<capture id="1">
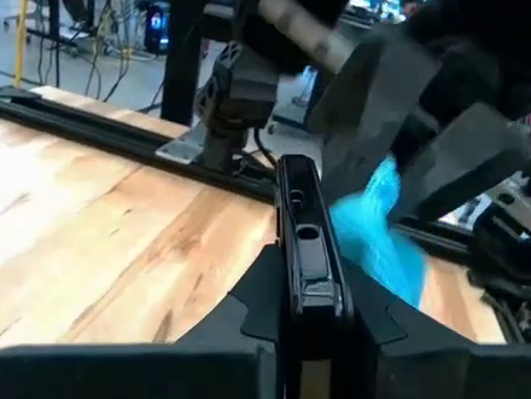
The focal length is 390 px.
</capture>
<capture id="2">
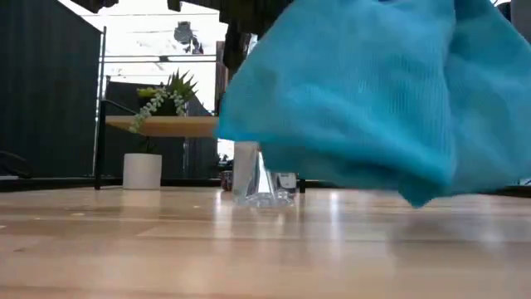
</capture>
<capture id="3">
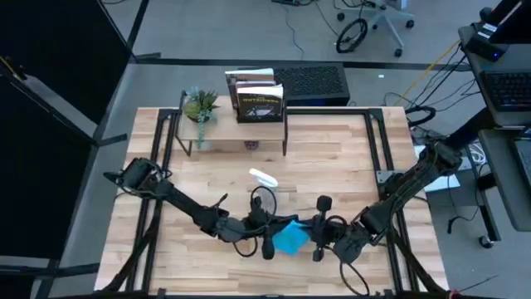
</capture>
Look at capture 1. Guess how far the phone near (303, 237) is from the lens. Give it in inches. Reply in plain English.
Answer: About 3.5 inches from the camera.
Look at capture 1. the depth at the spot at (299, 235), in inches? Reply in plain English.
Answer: About 3.5 inches.
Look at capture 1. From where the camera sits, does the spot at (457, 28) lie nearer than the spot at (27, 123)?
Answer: Yep.
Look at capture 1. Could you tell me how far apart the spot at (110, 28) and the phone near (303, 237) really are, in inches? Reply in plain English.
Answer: My estimate is 161.3 inches.
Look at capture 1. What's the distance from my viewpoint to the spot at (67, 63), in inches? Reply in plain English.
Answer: It's about 132.6 inches away.
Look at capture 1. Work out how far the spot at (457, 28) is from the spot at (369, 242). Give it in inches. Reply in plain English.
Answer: Best guess: 3.8 inches.
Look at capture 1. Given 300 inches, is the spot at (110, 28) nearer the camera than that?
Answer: Yep.
